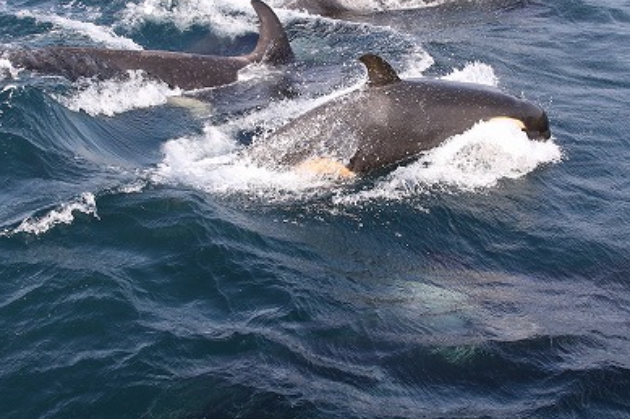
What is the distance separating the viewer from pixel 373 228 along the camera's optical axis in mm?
13431

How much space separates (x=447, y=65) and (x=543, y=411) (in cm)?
831

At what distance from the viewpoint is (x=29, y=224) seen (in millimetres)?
13091

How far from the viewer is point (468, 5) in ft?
66.3

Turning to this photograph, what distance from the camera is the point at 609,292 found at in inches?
478

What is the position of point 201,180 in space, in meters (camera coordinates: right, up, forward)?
(-1.30, 0.34, 14.45)

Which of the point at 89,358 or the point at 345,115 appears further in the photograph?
the point at 345,115

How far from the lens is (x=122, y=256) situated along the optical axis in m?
12.8

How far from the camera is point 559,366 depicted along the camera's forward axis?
10.9 m

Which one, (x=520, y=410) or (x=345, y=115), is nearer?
(x=520, y=410)

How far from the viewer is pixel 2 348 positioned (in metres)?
11.3

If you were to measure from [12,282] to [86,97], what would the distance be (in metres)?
4.67

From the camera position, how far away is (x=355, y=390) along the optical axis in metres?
10.6

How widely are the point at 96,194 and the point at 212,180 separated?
1.41m

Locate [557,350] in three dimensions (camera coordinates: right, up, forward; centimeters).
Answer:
(217, -126, 1111)

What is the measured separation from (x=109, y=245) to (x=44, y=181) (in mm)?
1722

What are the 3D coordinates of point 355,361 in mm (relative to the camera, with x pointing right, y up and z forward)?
(358, -1332, 11021)

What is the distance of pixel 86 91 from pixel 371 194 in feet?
15.0

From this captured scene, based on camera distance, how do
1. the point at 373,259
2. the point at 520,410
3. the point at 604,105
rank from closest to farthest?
1. the point at 520,410
2. the point at 373,259
3. the point at 604,105

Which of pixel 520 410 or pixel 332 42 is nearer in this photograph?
pixel 520 410

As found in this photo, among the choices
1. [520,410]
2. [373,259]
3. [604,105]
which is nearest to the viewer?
[520,410]

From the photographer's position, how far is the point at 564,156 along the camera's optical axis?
14997 mm

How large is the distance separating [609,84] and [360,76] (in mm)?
3458
